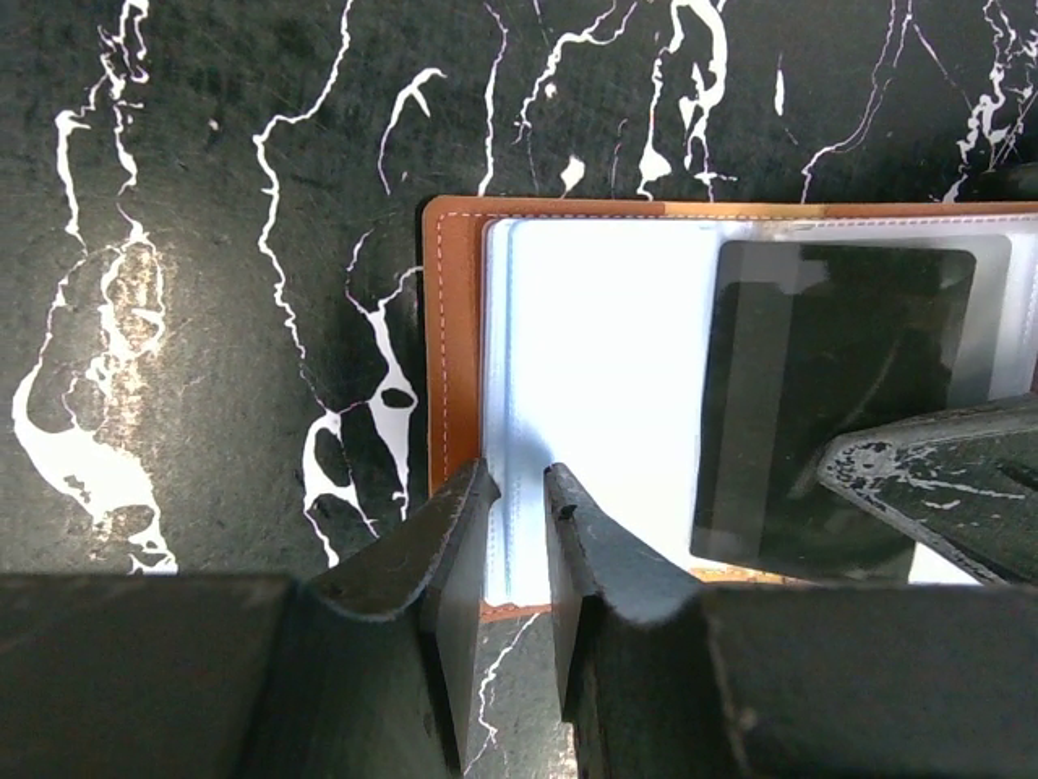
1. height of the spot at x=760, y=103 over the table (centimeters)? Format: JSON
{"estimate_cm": 0.0}
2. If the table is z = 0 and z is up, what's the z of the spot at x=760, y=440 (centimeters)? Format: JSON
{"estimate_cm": 1.5}
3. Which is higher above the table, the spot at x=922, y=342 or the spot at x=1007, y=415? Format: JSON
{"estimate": "spot at x=1007, y=415"}
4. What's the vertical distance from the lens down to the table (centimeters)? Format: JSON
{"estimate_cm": 14.3}
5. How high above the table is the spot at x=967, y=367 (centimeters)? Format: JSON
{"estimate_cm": 3.6}
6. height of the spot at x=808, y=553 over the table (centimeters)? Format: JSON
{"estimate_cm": 2.3}
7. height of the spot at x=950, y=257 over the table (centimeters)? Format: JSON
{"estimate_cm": 3.3}
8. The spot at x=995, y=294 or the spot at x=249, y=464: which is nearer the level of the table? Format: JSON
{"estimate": "spot at x=249, y=464"}
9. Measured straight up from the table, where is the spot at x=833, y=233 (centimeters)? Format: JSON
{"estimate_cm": 2.0}
